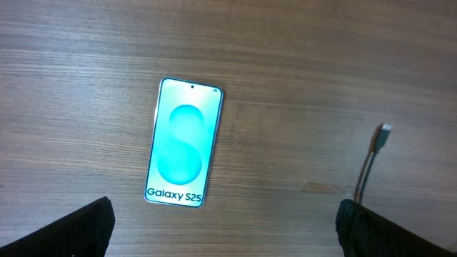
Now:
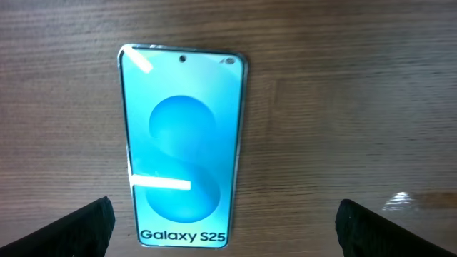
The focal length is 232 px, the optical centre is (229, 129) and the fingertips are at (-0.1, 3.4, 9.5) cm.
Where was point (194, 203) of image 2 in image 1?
[185, 171]
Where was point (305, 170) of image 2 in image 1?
[251, 159]
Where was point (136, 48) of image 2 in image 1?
[171, 79]
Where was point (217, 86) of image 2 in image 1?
[207, 102]
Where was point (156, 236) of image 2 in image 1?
[156, 194]
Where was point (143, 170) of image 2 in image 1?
[160, 147]
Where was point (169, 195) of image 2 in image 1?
[171, 164]
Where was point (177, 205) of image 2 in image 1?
[174, 172]
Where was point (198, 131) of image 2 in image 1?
[195, 126]
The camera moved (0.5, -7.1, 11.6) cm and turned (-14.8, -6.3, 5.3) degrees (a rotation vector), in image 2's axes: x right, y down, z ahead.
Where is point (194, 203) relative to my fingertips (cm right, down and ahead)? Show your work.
In image 1: (185, 171)
Lens distortion: small
With the camera's turn undone = (185, 171) rotated by (14.8, 6.3, -5.3) degrees = (213, 113)
Parallax in y = 113 − 203 = -90 px
Pixels from centre = 113 − 129 = -16 px
Depth = (focal length × move down − pixels from centre × move ahead) / parallax = (232 × (-7.1) − (-16) × 11.6) / (-90) = (-1647.2 − (-185.6)) / (-90) = -1461.6 / (-90) = 16.2 cm
Right of the camera = (x − centre x) × depth / focal length = (194 − 229) × 16.2 / 232 = -2.4 cm
Down from the camera = (y − centre y) × depth / focal length = (203 − 129) × 16.2 / 232 = 5.2 cm
From the fingertips = (right, down, depth) − fingertips = (-2.4, 5.2, 16.2) − (-0.1, 3.4, 9.5) = (-2.3, 1.8, 6.7) cm
Between the fingers? no
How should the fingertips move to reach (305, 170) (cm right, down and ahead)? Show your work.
In image 1: (251, 159)
Lens distortion: small
With the camera's turn undone = (251, 159) rotated by (14.8, 6.3, -5.3) degrees = (277, 95)
Parallax in y = 95 − 170 = -75 px
Pixels from centre = 95 − 129 = -34 px
Depth = (focal length × move down − pixels from centre × move ahead) / parallax = (232 × (-7.1) − (-34) × 11.6) / (-75) = (-1647.2 − (-394.4)) / (-75) = -1252.8 / (-75) = 16.7 cm
Right of the camera = (x − centre x) × depth / focal length = (305 − 229) × 16.7 / 232 = 5.5 cm
Down from the camera = (y − centre y) × depth / focal length = (170 − 129) × 16.7 / 232 = 3.0 cm
From the fingertips = (right, down, depth) − fingertips = (5.5, 3.0, 16.7) − (-0.1, 3.4, 9.5) = (5.6, -0.4, 7.2) cm
Between the fingers? no
